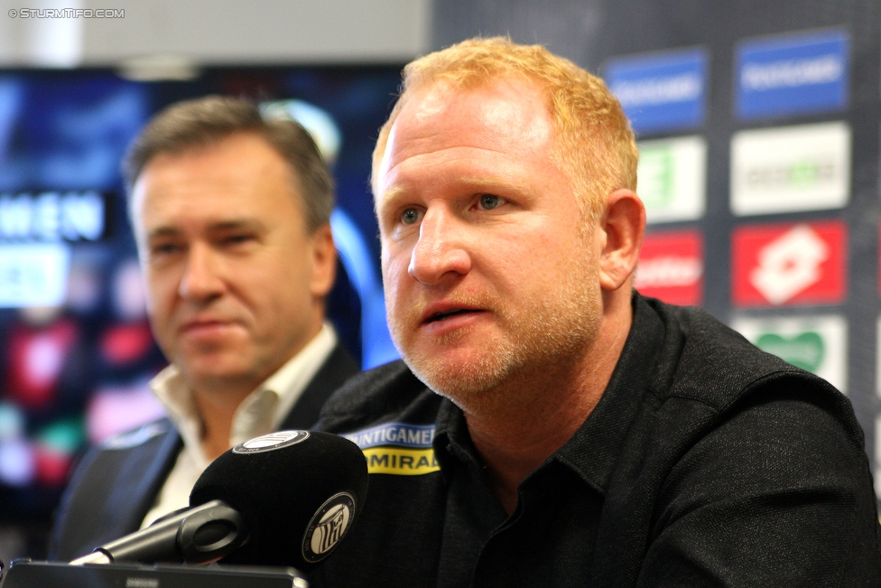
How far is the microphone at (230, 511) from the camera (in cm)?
128.9
